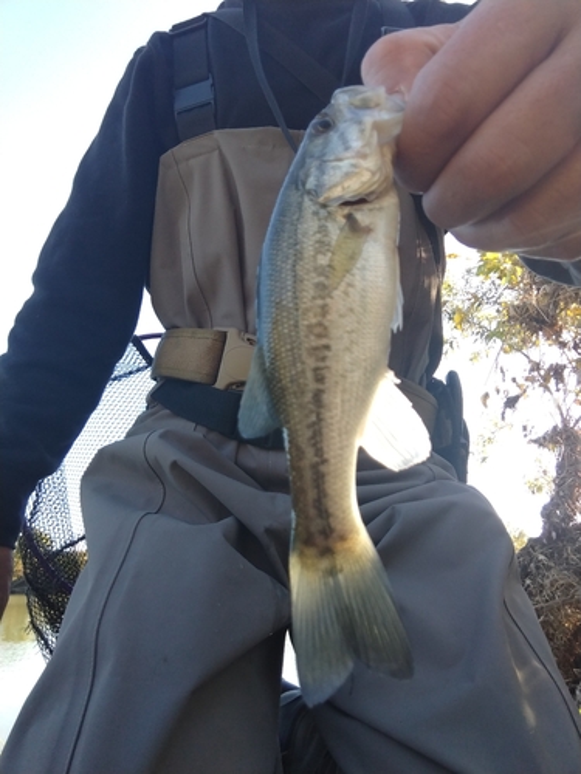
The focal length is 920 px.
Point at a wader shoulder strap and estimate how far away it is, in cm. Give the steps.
Position in the image: (192, 79)
Edge pixels: (191, 19), (194, 136)
Apparent size = √((194 − 191)² + (136 − 19)²) = 117 px
Real size ≈ 13.0 cm
Distance from the camera = focal length × real size ÷ apparent size = 920 × 13.0 ÷ 117 = 102.2 cm
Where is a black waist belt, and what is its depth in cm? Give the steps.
Position in the image: (209, 409)
Edge pixels: (158, 384), (284, 446)
Apparent size = √((284 − 158)² + (446 − 384)²) = 140 px
Real size ≈ 13.7 cm
Distance from the camera = focal length × real size ÷ apparent size = 920 × 13.7 ÷ 140 = 90.0 cm
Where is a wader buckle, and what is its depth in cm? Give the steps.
Position in the image: (234, 359)
Edge pixels: (228, 389), (240, 332)
Apparent size = √((240 − 228)² + (389 − 332)²) = 58 px
Real size ≈ 5.8 cm
Distance from the camera = focal length × real size ÷ apparent size = 920 × 5.8 ÷ 58 = 92.0 cm
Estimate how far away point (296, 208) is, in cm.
73.7
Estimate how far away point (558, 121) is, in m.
0.662
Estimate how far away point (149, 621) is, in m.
0.745
